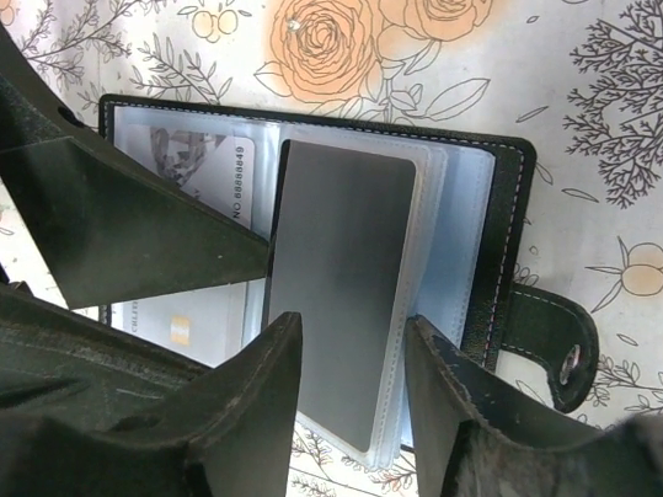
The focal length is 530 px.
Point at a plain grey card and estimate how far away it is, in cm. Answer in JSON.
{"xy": [343, 188], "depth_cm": 15.9}
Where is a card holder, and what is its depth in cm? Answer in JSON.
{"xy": [474, 167], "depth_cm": 15.1}
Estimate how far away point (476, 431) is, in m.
0.07
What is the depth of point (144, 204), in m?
0.17
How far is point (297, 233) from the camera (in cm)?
17.0
